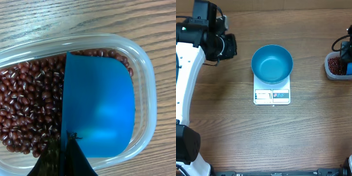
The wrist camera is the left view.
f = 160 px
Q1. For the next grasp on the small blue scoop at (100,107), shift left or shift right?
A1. Right.

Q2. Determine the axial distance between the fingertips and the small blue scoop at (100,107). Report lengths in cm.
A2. 1.9 centimeters.

